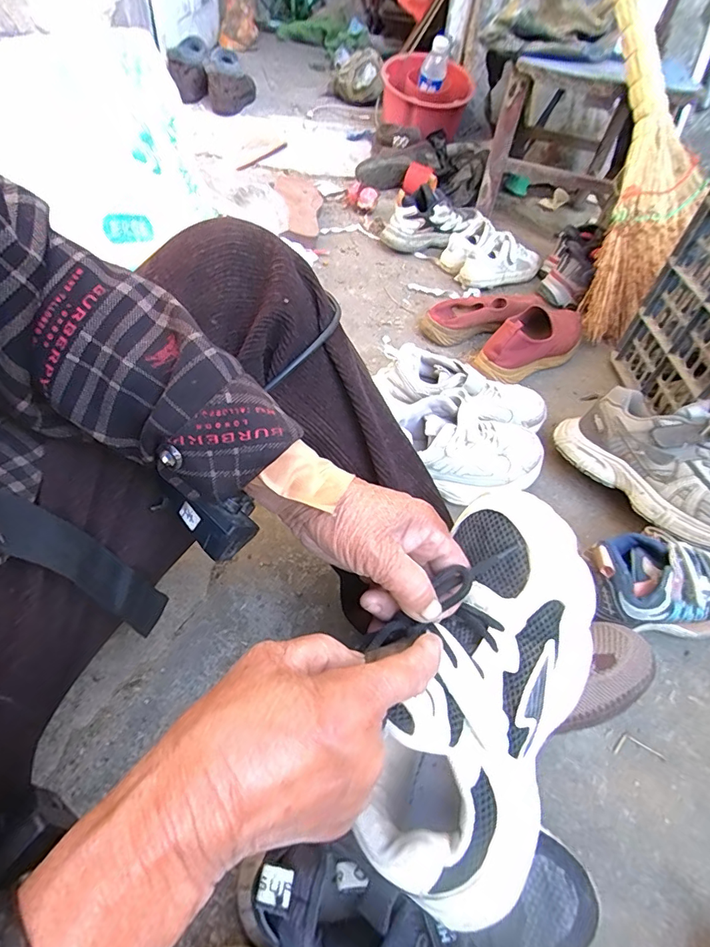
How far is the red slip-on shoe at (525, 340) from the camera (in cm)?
73.9
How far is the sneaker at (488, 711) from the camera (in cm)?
26.1
